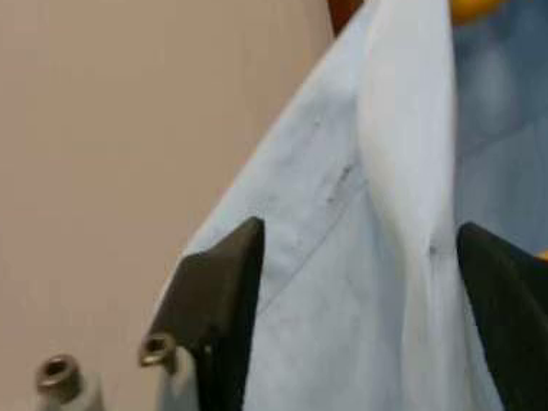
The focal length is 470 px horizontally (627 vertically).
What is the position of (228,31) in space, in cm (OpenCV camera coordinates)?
(-5.9, -17.5, 65.8)

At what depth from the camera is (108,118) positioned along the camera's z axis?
1.834 feet

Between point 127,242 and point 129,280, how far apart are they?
0.03 meters

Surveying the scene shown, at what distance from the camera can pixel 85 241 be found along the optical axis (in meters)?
0.53

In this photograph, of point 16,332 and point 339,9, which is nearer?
point 16,332

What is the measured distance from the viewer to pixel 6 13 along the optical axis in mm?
517

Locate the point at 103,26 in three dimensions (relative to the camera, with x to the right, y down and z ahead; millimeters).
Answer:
(-192, -151, 568)

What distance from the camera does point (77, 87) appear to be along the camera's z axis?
1.787 ft

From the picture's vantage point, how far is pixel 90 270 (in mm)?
528

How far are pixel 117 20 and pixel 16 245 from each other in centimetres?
22.2

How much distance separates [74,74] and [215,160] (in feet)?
0.57

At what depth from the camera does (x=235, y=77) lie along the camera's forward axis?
655 mm

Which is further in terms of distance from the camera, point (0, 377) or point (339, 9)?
point (339, 9)

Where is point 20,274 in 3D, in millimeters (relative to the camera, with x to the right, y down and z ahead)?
(-252, 54, 493)

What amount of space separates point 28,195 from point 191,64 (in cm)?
22.5

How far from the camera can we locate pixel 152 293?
0.56 metres

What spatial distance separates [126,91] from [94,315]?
19.6cm

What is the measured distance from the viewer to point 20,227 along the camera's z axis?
1.635 feet

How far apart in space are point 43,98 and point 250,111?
0.25 m

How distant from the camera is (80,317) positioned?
51.6cm
